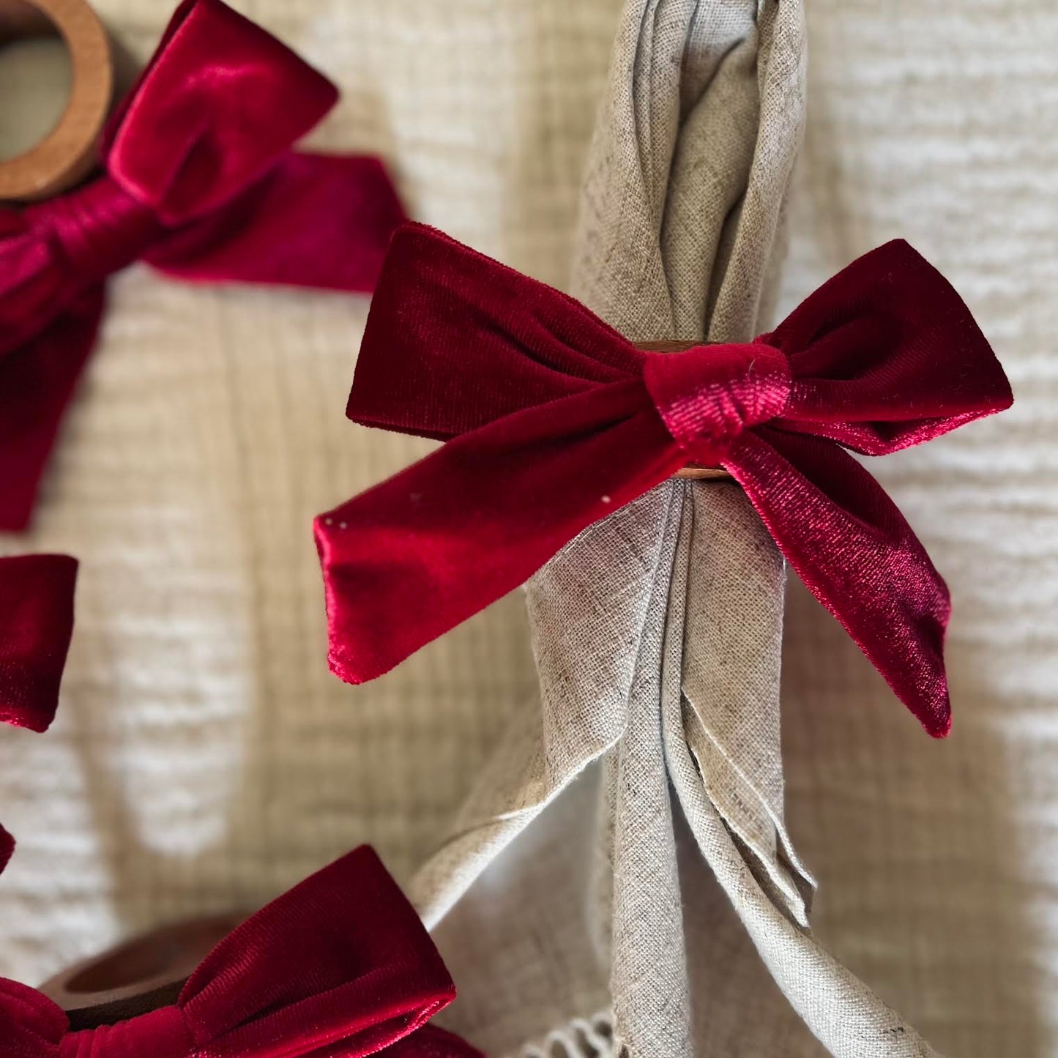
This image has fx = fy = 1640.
<question>What's the range from the camera to the bow loop near (x=482, y=367)? (Unit: cm)</question>
<answer>27.9 centimeters.</answer>
<question>Tell me how far into the scene the wooden napkin ring near (x=135, y=974) sits, measured from the camera. (Unit: cm)</question>
<answer>34.1 centimeters.</answer>
<question>How much larger is the depth of the point at (x=886, y=898) than that of the bow tail end near (x=855, y=561)? (Unit: cm)</question>
<answer>6.9 centimeters.</answer>
<question>Quick check: how far is the point at (x=345, y=343) from the point at (x=829, y=361)? (Unit: cm)</question>
<answer>13.2 centimeters.</answer>
<question>What's the camera's distance to the bow knot near (x=716, y=392)? (Unit: cm)</question>
<answer>26.4 centimeters.</answer>
<question>50 centimeters: is the deep pink velvet bow near (x=638, y=430) farther than that from the camera? Yes or no?</question>
<answer>No.</answer>
